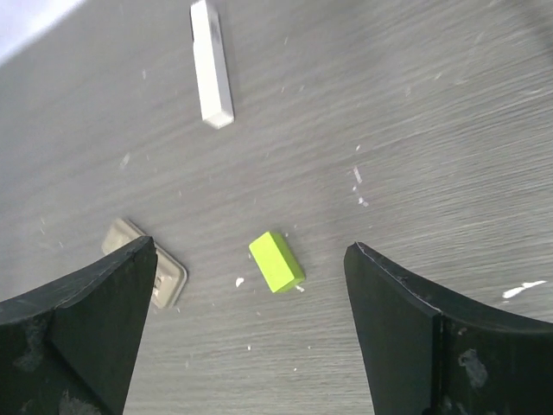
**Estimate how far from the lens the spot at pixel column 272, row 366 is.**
34 cm

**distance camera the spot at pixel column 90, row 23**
60 cm

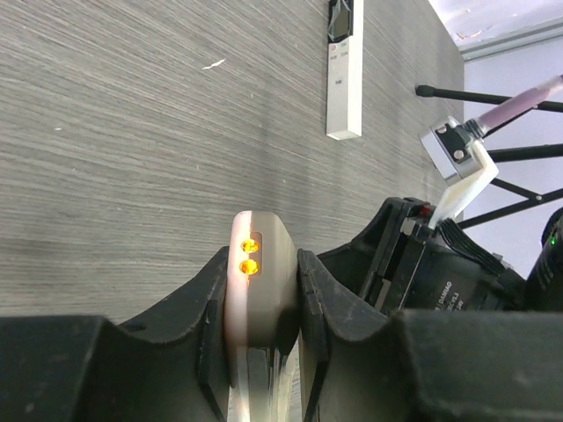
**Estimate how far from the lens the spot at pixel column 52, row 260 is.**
19 cm

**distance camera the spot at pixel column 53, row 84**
19 cm

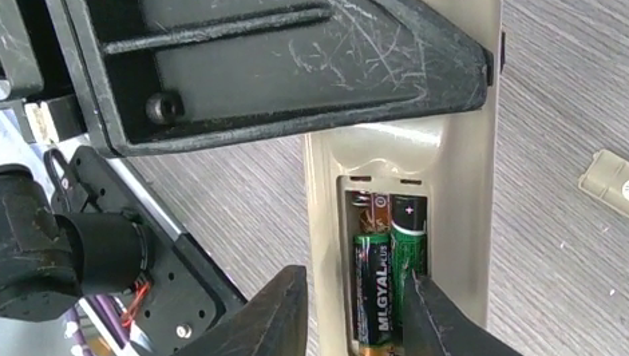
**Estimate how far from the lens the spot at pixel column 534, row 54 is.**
31 cm

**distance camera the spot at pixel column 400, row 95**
12 cm

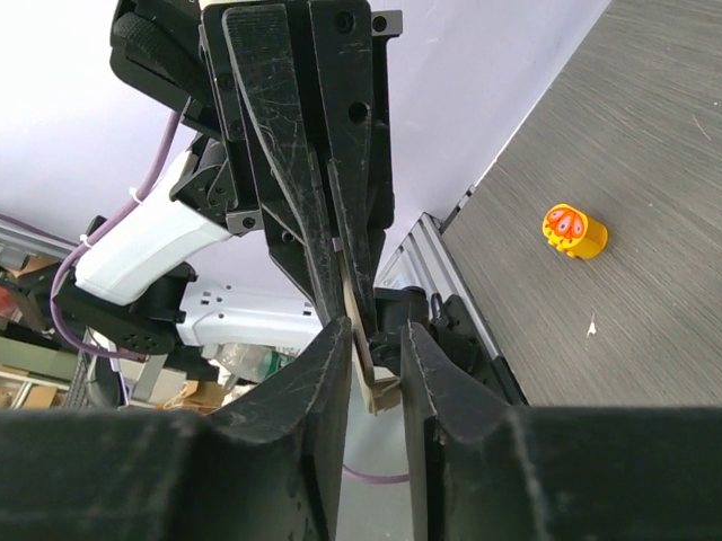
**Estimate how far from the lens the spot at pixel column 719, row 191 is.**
39 cm

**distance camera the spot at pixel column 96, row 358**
68 cm

